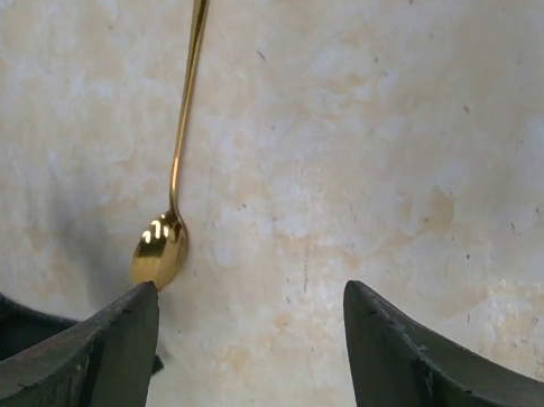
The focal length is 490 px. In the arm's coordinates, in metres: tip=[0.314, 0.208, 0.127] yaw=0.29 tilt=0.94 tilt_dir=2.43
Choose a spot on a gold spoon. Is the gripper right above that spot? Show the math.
Gold spoon: at (163, 243)
Spot straight below the gripper: (389, 243)
Error right in the picture ≈ -0.147 m
Error up in the picture ≈ -0.014 m
Picture right, in the arm's axes = (cos(yaw), sin(yaw)) = (cos(0.29), sin(0.29)) = (0.958, 0.286)
Picture up, in the arm's axes = (-sin(yaw), cos(yaw)) = (-0.286, 0.958)
Move = error right · picture right + error up · picture up = -0.147 · (0.958, 0.286) + (-0.014) · (-0.286, 0.958) = (-0.137, -0.055) m
Target = tip + move = (0.314, 0.208) + (-0.137, -0.055) = (0.177, 0.153) m
Distance to move = √((-0.137)² + (-0.055)²) = 0.148 m
Lined up (within 0.02 m)? 0.148 ≥ 0.02, so no
